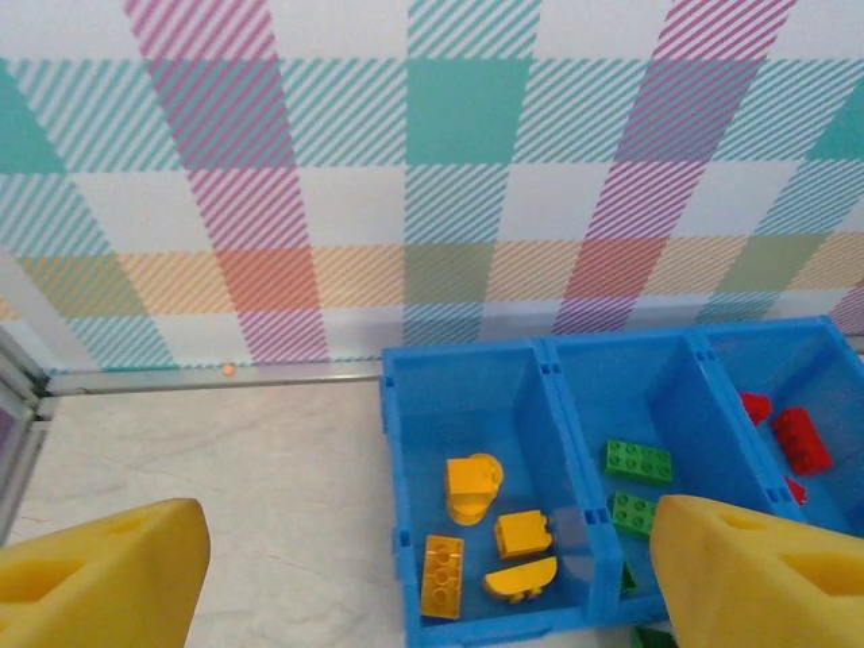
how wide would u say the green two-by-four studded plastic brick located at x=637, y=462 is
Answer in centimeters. 3.6 cm
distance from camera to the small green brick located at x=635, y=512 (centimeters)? 49.6 cm
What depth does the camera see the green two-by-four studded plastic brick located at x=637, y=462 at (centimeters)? 52.7 cm
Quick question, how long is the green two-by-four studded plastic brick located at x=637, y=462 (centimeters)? 6.4 cm
